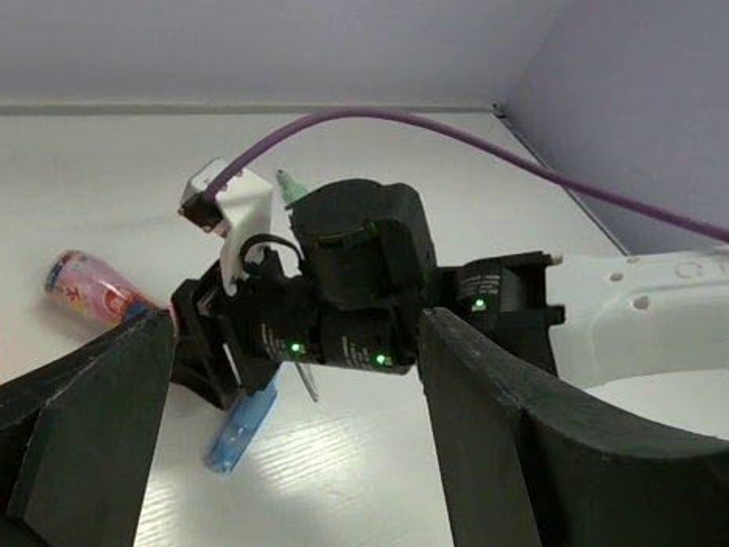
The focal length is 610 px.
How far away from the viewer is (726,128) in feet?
2.631

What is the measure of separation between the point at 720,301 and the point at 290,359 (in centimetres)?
24.3

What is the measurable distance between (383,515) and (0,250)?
38.2cm

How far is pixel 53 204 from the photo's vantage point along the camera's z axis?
1.773 feet

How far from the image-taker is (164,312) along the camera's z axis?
0.470 ft

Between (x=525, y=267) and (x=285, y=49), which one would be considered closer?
(x=525, y=267)

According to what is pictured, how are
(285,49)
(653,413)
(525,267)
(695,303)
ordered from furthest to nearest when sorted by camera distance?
(285,49), (653,413), (525,267), (695,303)

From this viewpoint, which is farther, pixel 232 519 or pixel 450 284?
pixel 232 519

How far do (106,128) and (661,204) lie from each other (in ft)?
2.426

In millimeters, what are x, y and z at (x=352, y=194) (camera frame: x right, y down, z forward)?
(-7, -45, 341)

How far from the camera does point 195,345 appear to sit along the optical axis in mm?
416

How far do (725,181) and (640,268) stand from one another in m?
0.582

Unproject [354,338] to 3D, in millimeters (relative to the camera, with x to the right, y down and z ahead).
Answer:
(-7, 39, 369)

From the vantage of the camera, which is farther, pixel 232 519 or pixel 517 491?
pixel 232 519

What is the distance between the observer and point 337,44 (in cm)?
79.2

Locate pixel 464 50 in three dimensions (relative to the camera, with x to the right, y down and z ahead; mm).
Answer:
(150, -336, 919)

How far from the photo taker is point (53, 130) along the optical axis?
60.2cm

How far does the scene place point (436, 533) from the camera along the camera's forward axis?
1.596ft

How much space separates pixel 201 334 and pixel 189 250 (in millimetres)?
203

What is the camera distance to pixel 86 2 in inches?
23.24

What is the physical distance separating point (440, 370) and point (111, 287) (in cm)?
38.7

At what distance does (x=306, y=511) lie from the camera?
45.5 cm

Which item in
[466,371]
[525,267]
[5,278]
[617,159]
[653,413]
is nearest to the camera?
[466,371]
